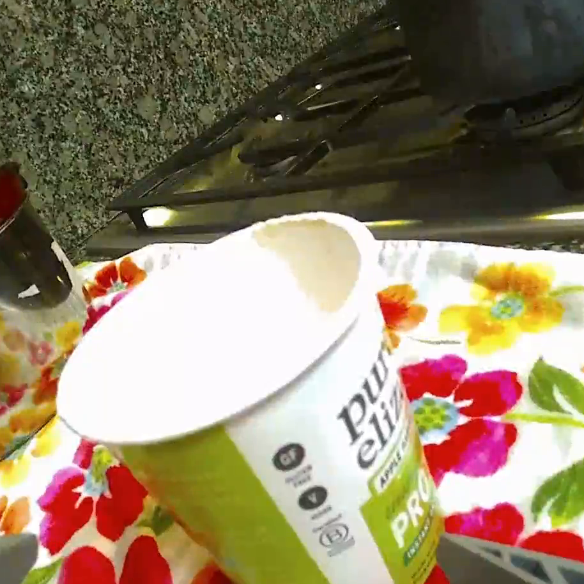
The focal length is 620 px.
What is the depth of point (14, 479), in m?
0.32
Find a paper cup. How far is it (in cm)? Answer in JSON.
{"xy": [294, 520], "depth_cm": 14.0}
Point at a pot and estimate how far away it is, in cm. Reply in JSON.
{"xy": [510, 9], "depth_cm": 30.2}
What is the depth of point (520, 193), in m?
0.31
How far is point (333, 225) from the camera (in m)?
0.16
